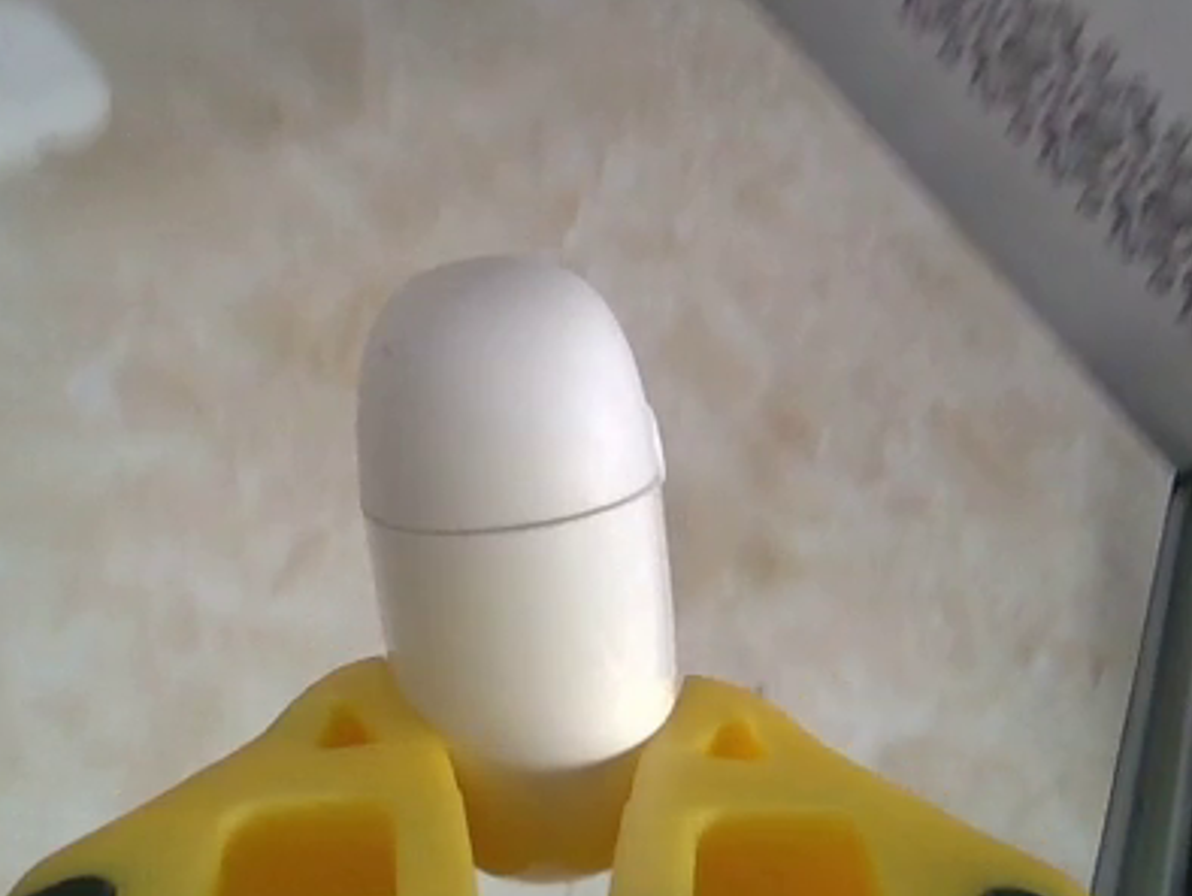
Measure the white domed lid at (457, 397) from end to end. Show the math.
Real span ≈ 2.0 cm
Edges: (359, 410), (638, 375)
Apparent span = √((638 - 359)² + (410 - 375)²) = 281 px
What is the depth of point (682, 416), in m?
0.41
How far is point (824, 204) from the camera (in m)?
0.57
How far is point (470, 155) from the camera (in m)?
0.42
